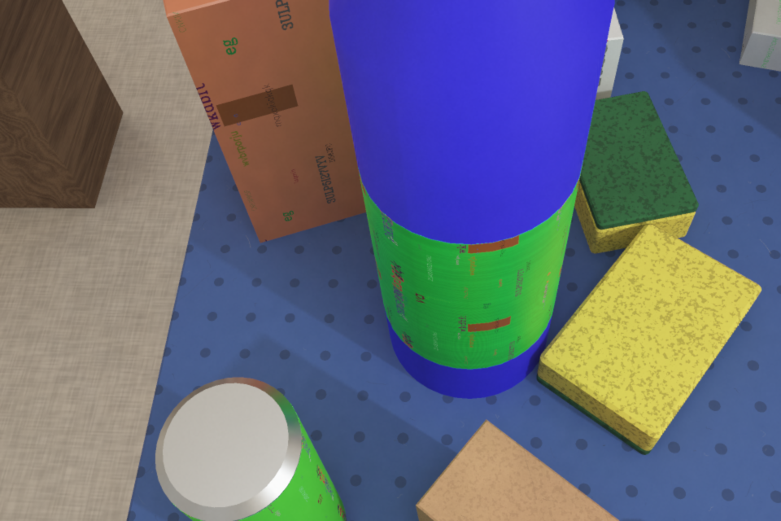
Along the viewing direction, how far away is the spot at (23, 308), in millimeters? Digits only. -> 1473
Tell me the distance between the spot at (323, 119) and the can near (242, 457). (in millimeters) Digits only. -> 194
Camera-wise, the can near (242, 457) or the sponge near (646, 336), which is closer? -> can
